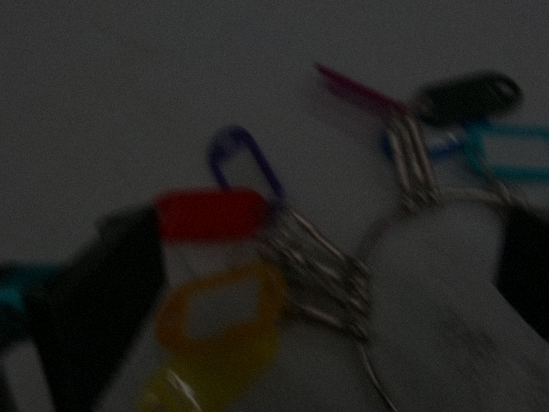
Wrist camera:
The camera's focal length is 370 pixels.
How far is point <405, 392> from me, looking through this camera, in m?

0.106 meters

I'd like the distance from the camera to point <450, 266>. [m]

0.124 meters

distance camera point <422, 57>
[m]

0.178 meters

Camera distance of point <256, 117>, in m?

0.168 meters

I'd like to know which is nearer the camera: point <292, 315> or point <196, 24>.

point <292, 315>

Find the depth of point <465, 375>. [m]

0.106 meters

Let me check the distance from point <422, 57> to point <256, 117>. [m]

0.087 meters

